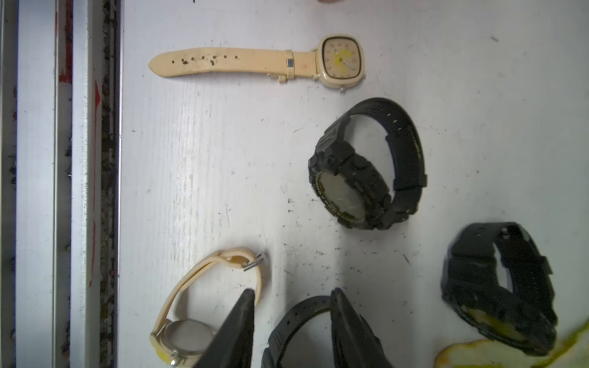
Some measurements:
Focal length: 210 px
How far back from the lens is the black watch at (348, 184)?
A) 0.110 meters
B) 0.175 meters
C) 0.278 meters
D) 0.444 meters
A) 0.110 meters
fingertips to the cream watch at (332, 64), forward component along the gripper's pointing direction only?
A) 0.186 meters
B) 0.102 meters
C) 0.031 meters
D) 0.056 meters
B) 0.102 meters
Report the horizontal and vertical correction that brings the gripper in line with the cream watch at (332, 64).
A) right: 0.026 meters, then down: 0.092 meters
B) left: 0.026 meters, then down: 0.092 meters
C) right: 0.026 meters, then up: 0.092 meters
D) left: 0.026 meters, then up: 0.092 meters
C) right: 0.026 meters, then up: 0.092 meters
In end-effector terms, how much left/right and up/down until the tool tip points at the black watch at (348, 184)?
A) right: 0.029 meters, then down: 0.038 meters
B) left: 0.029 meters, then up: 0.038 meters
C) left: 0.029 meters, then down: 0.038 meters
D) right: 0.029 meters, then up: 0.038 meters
D) right: 0.029 meters, then up: 0.038 meters
